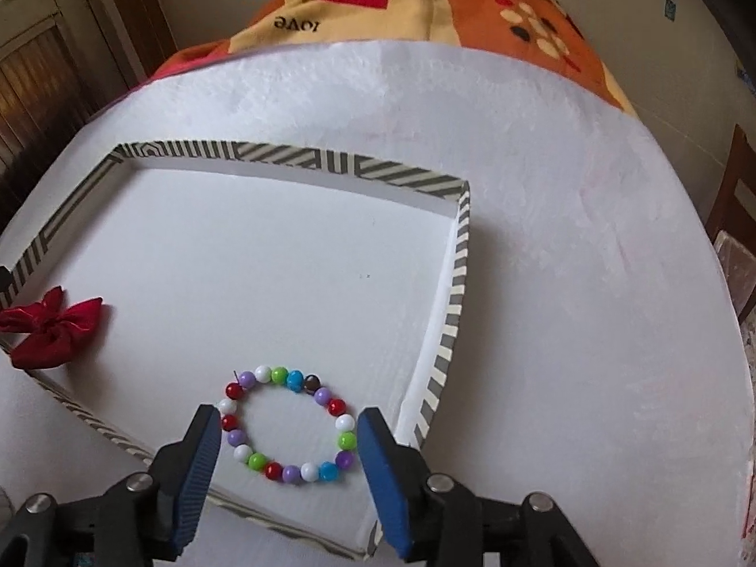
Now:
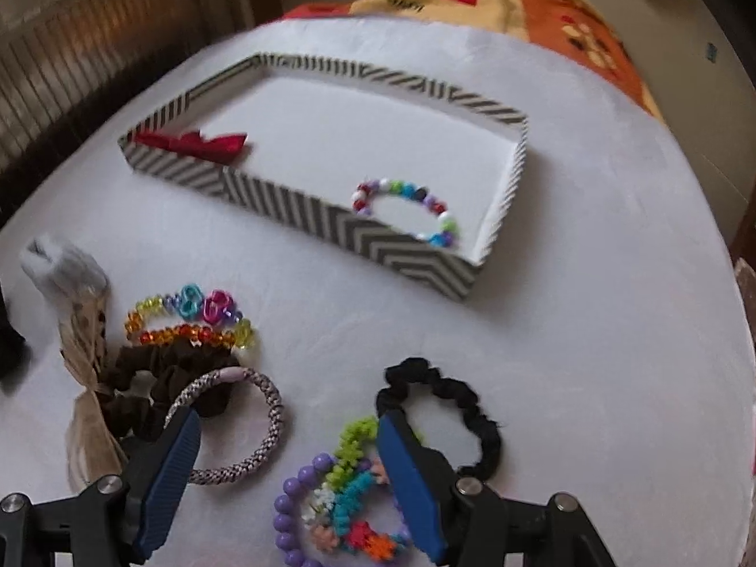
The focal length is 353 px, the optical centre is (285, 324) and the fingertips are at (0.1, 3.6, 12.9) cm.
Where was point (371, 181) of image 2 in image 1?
[243, 376]
